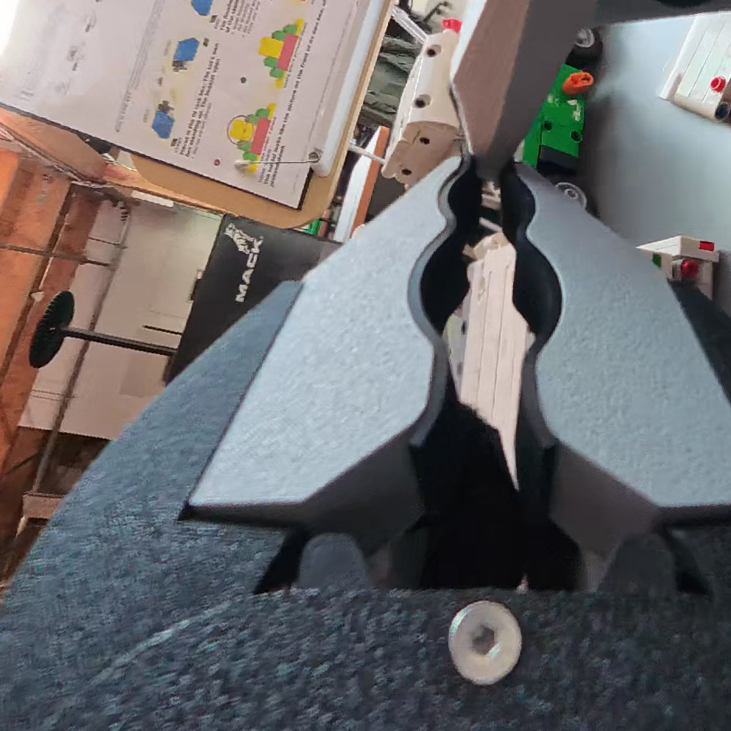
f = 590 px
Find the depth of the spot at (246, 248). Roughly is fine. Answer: It's about 52 cm away.
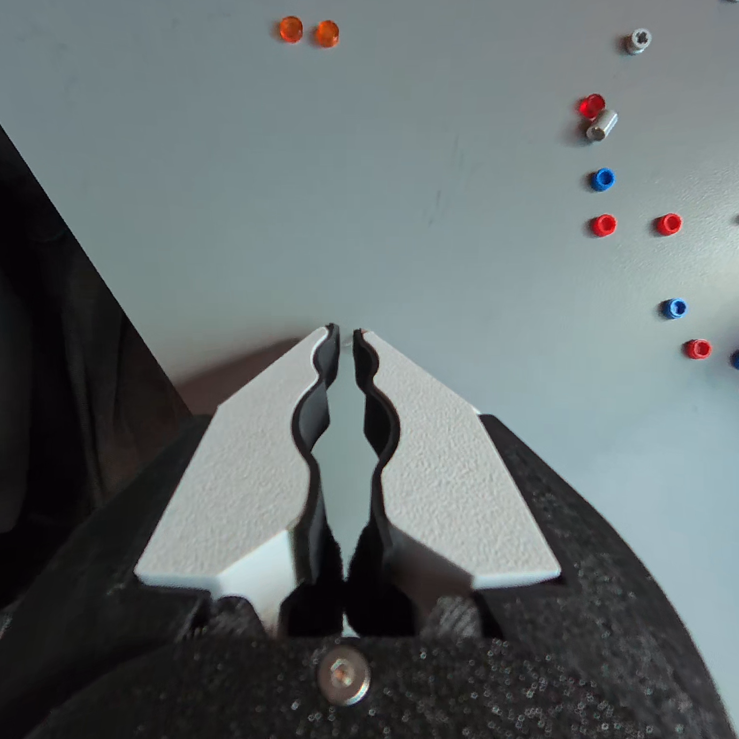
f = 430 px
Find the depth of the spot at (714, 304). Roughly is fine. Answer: It's about 18 cm away.
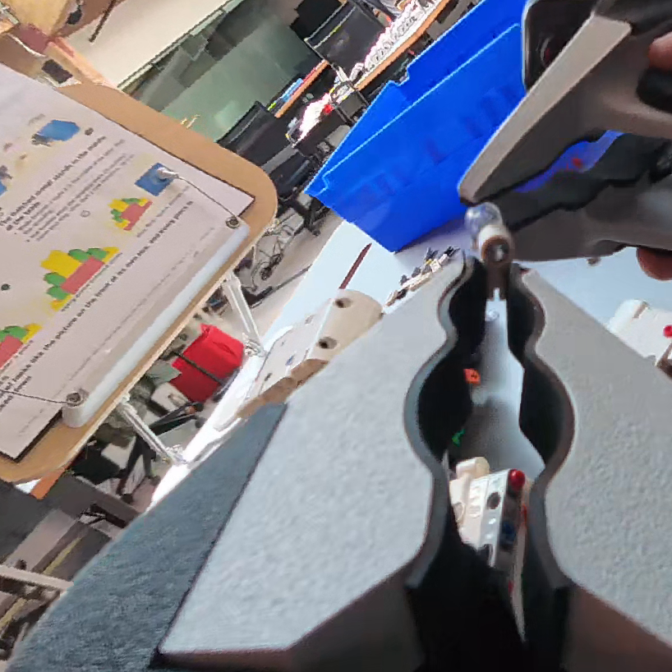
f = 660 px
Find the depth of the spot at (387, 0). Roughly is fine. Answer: It's about 442 cm away.
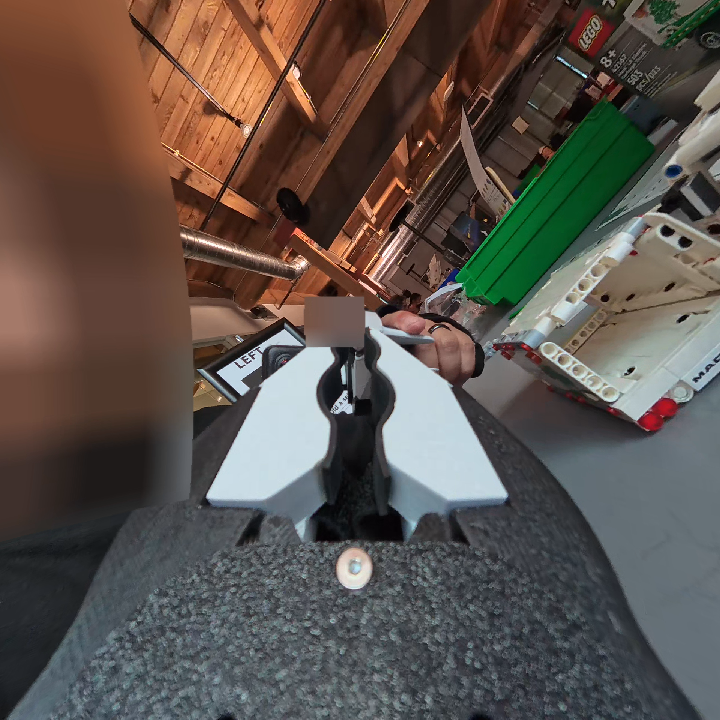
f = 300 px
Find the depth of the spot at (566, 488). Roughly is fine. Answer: It's about 15 cm away.
